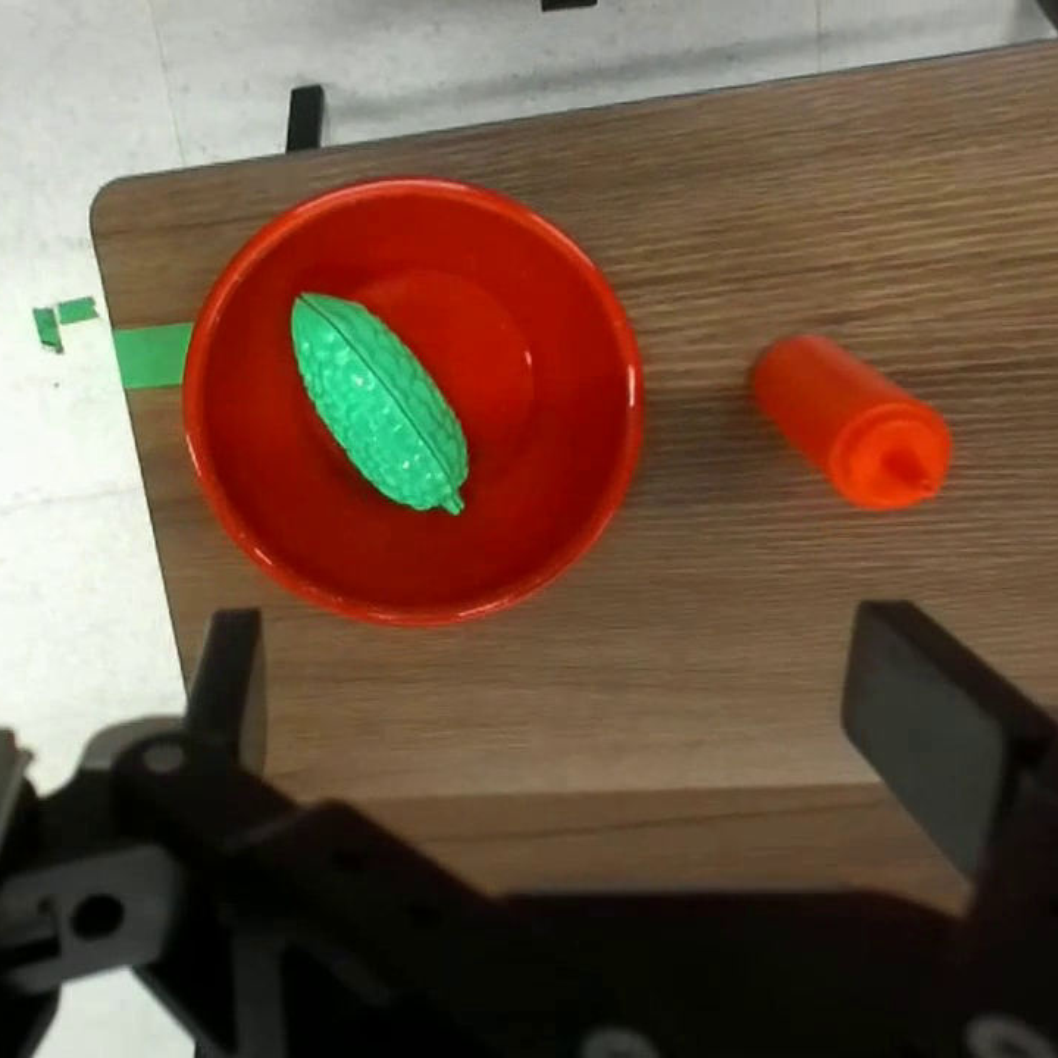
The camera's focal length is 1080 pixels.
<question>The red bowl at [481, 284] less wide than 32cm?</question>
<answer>yes</answer>
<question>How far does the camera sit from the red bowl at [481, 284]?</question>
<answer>about 0.397m</answer>
